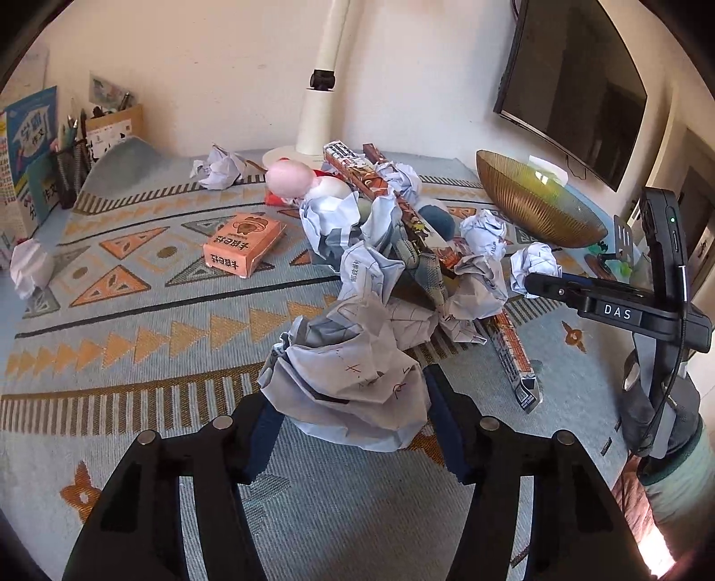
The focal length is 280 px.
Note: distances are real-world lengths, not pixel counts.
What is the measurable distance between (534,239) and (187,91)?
1.881ft

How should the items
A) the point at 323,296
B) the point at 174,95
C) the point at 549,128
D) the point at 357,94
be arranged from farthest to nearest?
the point at 549,128, the point at 357,94, the point at 174,95, the point at 323,296

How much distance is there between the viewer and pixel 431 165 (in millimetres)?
473

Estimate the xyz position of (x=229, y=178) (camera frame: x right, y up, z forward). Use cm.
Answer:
(-14.2, 13.6, 26.8)

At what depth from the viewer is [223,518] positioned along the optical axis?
1.56 inches

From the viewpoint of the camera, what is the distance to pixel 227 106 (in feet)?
1.02

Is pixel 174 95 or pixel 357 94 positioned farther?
pixel 357 94

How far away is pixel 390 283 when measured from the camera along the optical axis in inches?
6.42

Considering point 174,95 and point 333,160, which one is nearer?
point 333,160

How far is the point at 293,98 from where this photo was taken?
1.123ft

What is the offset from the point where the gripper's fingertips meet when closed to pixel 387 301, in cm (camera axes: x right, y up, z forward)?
(2.0, 3.3, 3.6)

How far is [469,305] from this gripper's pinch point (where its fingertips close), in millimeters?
77

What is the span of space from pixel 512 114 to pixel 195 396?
603 millimetres

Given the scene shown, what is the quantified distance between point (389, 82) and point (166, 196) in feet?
1.30

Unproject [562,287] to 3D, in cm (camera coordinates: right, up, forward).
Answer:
(16.0, 0.9, 16.8)

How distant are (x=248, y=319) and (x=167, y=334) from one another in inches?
2.18

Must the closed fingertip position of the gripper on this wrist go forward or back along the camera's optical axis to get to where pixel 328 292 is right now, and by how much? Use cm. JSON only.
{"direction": "forward", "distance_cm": 6.2}

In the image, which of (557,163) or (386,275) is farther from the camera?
(557,163)

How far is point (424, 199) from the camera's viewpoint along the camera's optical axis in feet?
0.82

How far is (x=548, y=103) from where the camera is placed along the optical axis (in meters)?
0.36

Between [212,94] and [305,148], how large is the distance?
182 mm

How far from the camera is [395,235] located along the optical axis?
0.549 feet

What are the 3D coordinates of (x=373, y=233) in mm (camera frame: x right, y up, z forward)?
(13, 43, 179)

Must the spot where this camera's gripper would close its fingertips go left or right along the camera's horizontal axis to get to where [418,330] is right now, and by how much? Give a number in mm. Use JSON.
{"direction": "right", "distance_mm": 39}

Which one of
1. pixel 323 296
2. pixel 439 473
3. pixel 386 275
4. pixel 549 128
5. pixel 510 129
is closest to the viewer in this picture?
pixel 439 473

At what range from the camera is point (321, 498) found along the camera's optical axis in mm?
101

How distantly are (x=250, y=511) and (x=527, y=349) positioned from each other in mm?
217
